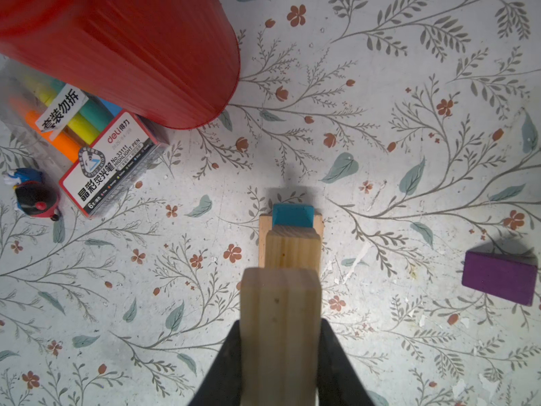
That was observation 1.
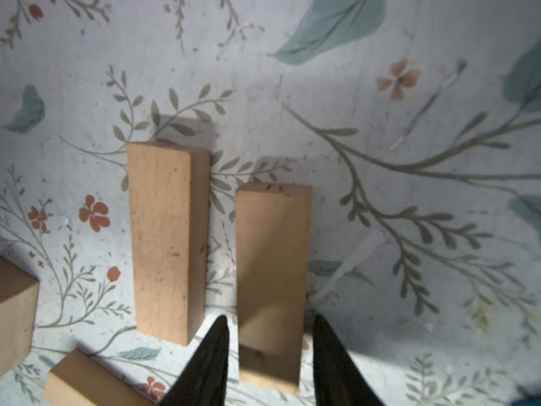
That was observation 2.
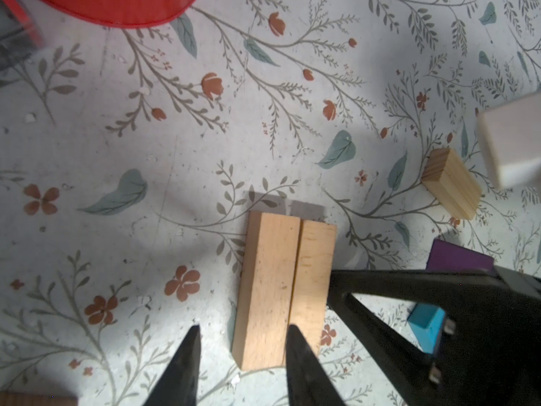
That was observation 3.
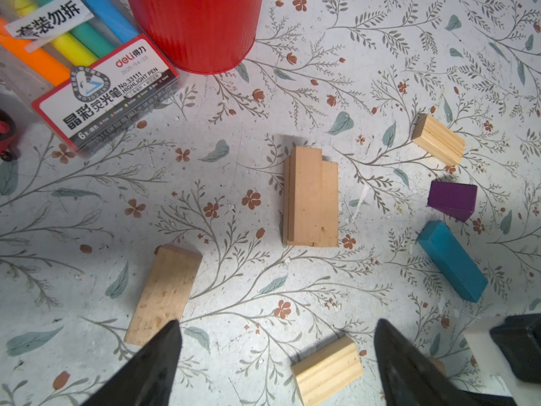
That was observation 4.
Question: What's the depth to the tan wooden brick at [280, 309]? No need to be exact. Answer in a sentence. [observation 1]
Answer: The estimated depth of the tan wooden brick at [280, 309] from the camera is 0.08 meters.

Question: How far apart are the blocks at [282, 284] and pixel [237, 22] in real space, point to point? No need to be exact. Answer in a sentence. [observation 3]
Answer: The blocks at [282, 284] and pixel [237, 22] are 0.13 meters apart.

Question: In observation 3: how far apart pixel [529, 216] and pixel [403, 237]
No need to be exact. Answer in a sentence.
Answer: The direct distance between pixel [529, 216] and pixel [403, 237] works out to 0.23 meters.

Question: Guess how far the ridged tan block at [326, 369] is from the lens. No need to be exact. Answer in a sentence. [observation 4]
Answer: By my estimate, the ridged tan block at [326, 369] is 0.19 meters from the camera.

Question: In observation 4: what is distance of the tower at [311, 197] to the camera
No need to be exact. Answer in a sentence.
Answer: Relative to the camera, the tower at [311, 197] sits at a depth of 0.19 meters.

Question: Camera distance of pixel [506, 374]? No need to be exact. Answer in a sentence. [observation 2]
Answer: The camera is separated from pixel [506, 374] by 0.08 meters.

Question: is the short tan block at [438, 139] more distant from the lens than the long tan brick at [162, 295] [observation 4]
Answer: yes

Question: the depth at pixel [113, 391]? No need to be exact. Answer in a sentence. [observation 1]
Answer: Pixel [113, 391] sits 0.24 meters from the camera.

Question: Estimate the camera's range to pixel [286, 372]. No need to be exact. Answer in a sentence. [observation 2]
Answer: Pixel [286, 372] sits 0.09 meters from the camera.

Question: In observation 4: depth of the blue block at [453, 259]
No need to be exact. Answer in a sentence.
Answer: The range from the camera to the blue block at [453, 259] is 0.24 meters.

